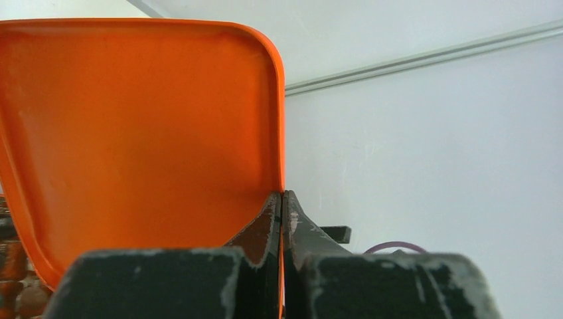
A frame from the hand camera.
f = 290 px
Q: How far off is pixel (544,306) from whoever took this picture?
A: Approx. 58.4 centimetres.
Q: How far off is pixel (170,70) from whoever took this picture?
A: Approx. 13.5 centimetres.
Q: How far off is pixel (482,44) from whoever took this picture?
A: Approx. 71.0 centimetres.
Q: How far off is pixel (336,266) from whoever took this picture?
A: Approx. 3.3 centimetres.
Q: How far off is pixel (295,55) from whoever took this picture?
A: Approx. 76.9 centimetres.
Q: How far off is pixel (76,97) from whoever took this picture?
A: Approx. 14.6 centimetres.
